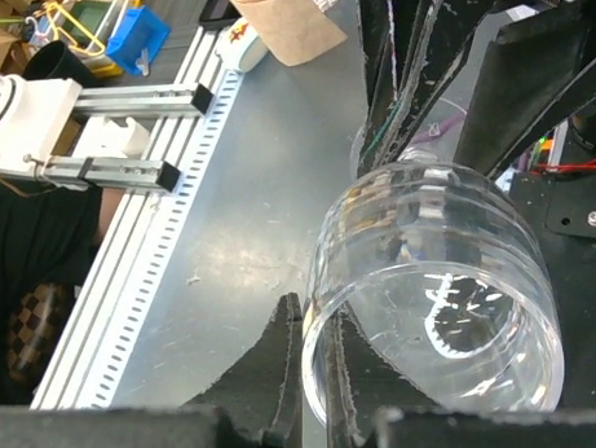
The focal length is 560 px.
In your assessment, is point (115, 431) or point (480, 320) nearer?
point (115, 431)

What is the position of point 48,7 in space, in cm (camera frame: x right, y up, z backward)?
(-110.1, 95.8, -253.7)

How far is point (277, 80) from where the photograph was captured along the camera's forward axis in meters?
0.65

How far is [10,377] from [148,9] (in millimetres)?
1744

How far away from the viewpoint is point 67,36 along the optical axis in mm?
2426

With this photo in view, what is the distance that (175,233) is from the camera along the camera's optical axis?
643 mm

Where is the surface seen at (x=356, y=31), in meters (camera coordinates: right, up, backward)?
(0.065, 0.211, -0.617)

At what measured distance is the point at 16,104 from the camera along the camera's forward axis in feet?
2.64

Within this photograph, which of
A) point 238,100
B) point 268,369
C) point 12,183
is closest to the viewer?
point 268,369

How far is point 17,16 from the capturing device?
111.18 inches

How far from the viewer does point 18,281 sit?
3.176 feet

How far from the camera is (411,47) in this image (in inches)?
7.56

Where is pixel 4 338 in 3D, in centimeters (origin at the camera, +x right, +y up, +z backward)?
(-49.8, -19.5, -96.0)

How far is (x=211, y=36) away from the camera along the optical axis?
0.76 meters

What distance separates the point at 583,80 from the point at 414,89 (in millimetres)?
55

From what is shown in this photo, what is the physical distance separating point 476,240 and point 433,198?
0.02m

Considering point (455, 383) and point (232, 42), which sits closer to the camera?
point (455, 383)

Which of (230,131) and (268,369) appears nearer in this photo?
(268,369)

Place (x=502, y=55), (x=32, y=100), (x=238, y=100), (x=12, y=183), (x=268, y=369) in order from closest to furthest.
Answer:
(x=268, y=369) → (x=502, y=55) → (x=238, y=100) → (x=32, y=100) → (x=12, y=183)

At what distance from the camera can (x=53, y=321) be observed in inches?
36.83

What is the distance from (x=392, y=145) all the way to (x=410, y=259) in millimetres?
78

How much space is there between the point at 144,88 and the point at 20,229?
388mm

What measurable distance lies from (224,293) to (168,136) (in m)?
0.25
